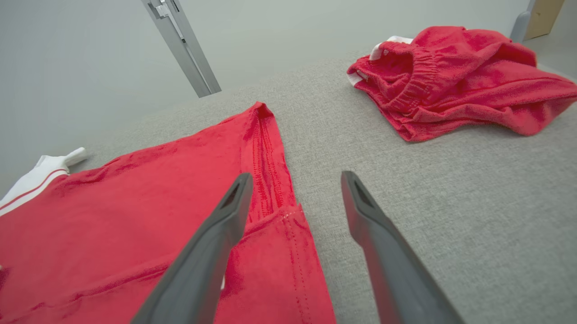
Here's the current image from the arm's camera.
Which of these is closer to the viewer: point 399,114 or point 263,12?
point 399,114
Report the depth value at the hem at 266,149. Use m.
0.224
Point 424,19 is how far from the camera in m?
0.618
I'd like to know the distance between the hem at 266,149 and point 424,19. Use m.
0.688
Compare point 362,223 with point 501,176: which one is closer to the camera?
point 362,223
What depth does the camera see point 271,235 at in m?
0.151
